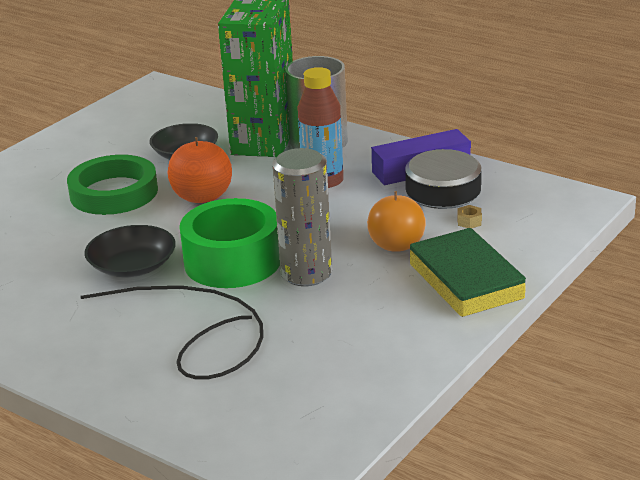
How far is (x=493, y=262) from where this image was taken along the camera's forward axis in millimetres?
1279

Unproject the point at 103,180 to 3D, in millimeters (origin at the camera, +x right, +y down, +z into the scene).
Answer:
(-257, -71, 1526)

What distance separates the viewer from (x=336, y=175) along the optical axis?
147.9 cm

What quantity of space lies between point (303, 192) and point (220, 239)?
0.553ft

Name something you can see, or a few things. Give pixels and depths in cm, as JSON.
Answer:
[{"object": "bowl", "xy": [130, 250], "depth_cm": 137.5}, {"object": "box", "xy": [256, 75], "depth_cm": 150.3}]

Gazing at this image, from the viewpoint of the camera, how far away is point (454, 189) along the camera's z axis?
55.53 inches

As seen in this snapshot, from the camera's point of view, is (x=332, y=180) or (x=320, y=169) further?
(x=332, y=180)

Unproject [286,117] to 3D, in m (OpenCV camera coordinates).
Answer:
(-0.041, -0.149, 1.569)

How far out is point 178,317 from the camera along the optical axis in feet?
4.160

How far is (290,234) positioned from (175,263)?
0.498 ft

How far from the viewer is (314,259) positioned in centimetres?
128.6

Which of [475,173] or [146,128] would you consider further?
[146,128]

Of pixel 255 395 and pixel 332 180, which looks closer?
pixel 255 395

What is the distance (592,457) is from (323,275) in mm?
967

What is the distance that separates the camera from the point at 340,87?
1527mm

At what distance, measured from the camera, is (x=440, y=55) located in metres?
3.564

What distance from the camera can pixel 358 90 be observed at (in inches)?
133.49

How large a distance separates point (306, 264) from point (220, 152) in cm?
22.2
